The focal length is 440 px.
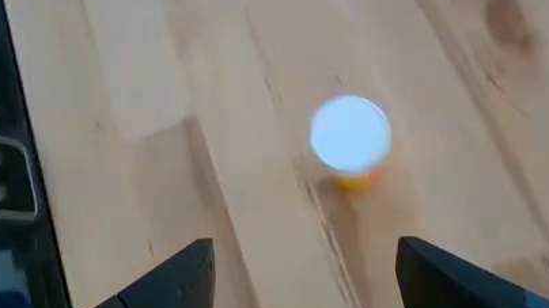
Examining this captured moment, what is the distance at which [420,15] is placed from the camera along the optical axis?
21.6 cm

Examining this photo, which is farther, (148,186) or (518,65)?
(148,186)

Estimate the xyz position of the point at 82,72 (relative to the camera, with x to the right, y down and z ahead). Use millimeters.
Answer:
(-107, -45, 247)

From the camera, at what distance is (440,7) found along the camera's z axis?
21.5cm

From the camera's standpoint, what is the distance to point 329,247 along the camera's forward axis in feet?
0.657

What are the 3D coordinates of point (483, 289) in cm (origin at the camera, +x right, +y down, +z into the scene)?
(3.6, 2.4, 7.5)

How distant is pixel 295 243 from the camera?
0.204 metres

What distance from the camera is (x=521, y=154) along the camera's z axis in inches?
7.61

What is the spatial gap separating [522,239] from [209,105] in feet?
0.515

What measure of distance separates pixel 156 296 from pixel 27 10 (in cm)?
25.6

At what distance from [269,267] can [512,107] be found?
0.131 m

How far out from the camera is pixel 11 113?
24.7 cm

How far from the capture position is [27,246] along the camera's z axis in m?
0.224

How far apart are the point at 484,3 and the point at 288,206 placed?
0.436ft

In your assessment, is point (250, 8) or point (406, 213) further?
point (250, 8)

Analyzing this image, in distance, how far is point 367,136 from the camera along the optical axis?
149 mm

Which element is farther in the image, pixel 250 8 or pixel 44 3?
pixel 44 3

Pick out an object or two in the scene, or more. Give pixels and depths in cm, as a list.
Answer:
- orange bottle (351,139): 15.1 cm
